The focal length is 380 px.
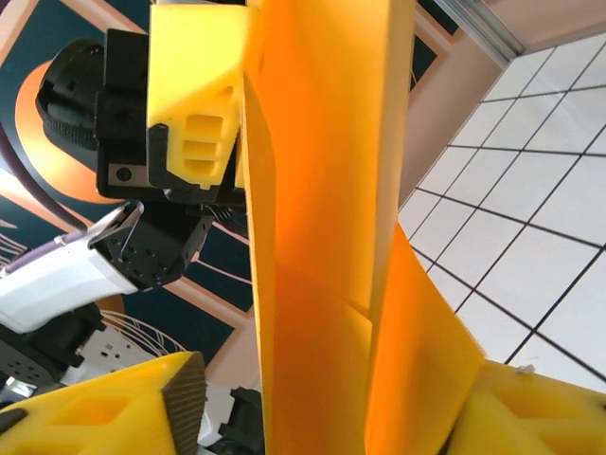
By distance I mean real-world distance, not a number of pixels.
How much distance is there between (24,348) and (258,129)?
1.378ft

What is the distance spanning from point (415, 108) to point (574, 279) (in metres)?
0.49

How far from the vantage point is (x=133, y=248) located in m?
0.27

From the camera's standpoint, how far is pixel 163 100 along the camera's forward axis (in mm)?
102

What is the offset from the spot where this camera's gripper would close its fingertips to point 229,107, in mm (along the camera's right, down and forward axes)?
(-23, -69, 12)

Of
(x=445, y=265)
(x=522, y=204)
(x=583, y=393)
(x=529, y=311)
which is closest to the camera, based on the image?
(x=583, y=393)

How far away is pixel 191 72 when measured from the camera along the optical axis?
0.323 ft

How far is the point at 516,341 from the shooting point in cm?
36.8

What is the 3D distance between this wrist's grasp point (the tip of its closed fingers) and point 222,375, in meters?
0.82

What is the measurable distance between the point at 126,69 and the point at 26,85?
65.2 centimetres

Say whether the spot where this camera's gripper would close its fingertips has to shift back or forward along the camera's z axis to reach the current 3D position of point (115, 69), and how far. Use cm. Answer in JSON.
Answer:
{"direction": "forward", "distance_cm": 5.7}

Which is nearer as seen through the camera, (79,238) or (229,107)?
(229,107)

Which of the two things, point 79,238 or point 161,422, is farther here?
point 79,238

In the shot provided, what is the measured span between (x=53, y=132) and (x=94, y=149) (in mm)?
29

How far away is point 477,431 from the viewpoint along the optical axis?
2.47 inches

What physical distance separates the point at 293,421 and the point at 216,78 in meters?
0.09

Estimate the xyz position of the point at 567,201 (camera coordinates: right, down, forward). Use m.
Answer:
(0.295, -0.034, 0.412)

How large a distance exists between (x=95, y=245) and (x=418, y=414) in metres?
0.28

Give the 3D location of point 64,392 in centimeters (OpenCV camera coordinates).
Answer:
(-4.5, 3.1, 7.0)

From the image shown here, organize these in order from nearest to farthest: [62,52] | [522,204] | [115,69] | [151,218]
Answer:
1. [115,69]
2. [62,52]
3. [151,218]
4. [522,204]

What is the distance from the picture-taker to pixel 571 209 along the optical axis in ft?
1.32

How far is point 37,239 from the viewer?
708 mm

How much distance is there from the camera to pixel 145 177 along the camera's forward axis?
6.49 inches

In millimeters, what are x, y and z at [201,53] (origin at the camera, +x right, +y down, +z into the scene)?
(-26, -46, 97)

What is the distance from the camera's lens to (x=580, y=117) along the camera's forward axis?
0.47 metres

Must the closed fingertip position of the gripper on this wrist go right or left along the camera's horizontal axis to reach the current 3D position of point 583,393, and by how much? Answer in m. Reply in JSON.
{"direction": "right", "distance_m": 0.048}

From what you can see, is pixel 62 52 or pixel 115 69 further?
pixel 62 52
